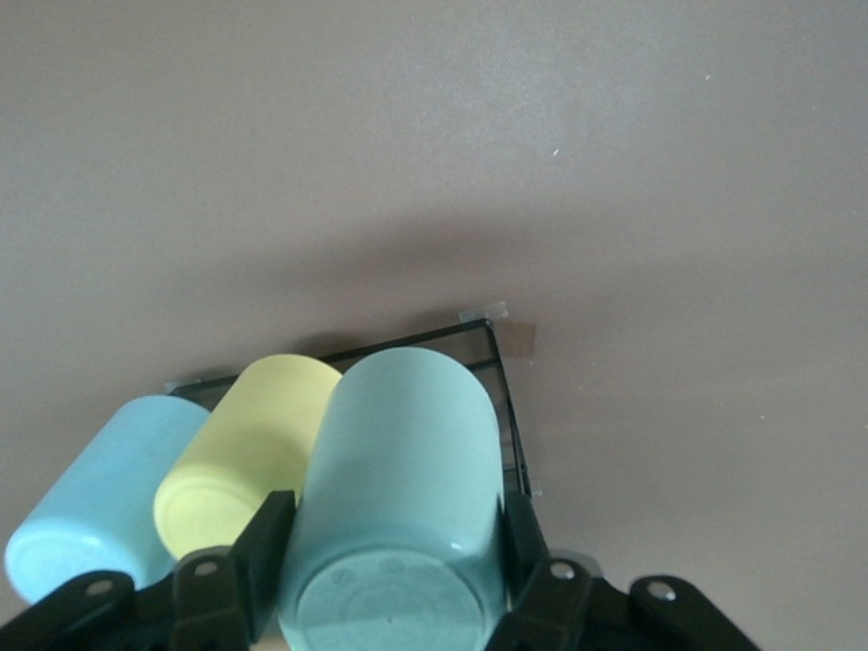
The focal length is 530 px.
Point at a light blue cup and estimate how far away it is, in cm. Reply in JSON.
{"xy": [393, 562], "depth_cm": 12.3}
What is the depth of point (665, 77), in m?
0.288
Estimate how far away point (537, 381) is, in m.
0.345
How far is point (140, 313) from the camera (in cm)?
34.5
